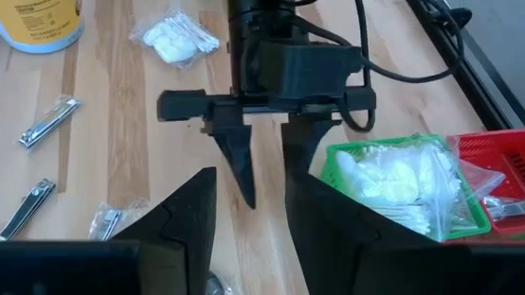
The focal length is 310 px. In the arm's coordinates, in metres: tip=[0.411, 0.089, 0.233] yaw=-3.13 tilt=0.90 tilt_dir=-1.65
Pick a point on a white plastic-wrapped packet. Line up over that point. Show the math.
White plastic-wrapped packet: at (170, 33)
Where the gripper would land: (205, 264)
Error right in the picture: about -0.064 m
Error up in the picture: about 0.302 m
Picture right, in the arm's axes = (cos(yaw), sin(yaw)) = (cos(-3.13), sin(-3.13)) = (-1.000, -0.012)
Picture up, in the arm's axes = (-sin(yaw), cos(yaw)) = (0.012, -1.000)
Move = error right * picture right + error up * picture up = -0.064 * (-1.000, -0.012) + 0.302 * (0.012, -1.000) = (0.068, -0.301) m
New position = tip + move = (0.411, 0.089) + (0.068, -0.301) = (0.479, -0.212) m
Length of the move = sqrt(0.068^2 + (-0.301)^2) = 0.309 m
Lined up to begin with (within 0.02 m)? 0.309 >= 0.02, so no
